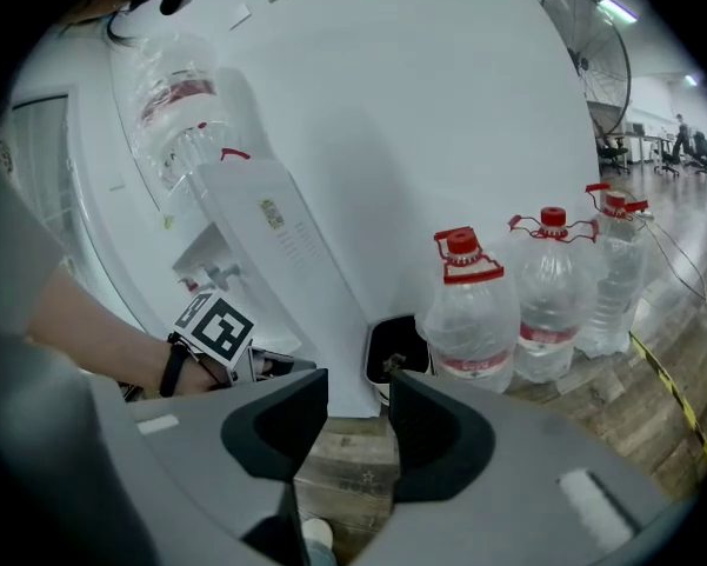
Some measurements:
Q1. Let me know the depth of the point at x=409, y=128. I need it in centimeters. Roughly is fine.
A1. The point at x=409, y=128 sits about 34 centimeters away.

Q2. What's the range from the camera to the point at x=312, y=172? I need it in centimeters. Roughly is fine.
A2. Roughly 43 centimeters from the viewpoint.

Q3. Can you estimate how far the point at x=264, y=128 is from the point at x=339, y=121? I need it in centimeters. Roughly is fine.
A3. About 22 centimeters.

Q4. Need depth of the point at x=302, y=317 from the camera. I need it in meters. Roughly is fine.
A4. Close to 0.35 meters.

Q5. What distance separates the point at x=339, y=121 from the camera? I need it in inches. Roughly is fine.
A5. Its depth is about 14 inches.

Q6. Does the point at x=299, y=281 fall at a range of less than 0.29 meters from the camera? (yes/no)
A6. No.

